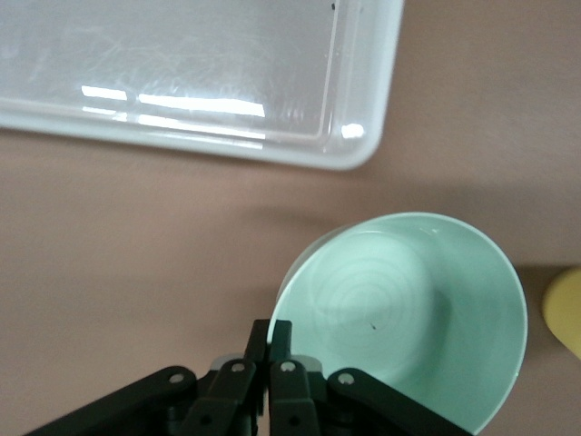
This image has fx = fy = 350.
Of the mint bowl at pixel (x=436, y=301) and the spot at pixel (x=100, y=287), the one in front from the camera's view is the mint bowl at pixel (x=436, y=301).
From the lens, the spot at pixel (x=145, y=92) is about twenty-two centimetres away.
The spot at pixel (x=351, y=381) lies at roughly eleven centimetres from the camera.
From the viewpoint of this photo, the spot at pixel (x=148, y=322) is twenty-five centimetres away.
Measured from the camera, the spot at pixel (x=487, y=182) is twenty-three centimetres away.
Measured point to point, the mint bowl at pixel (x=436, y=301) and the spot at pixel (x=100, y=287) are twenty-two centimetres apart.
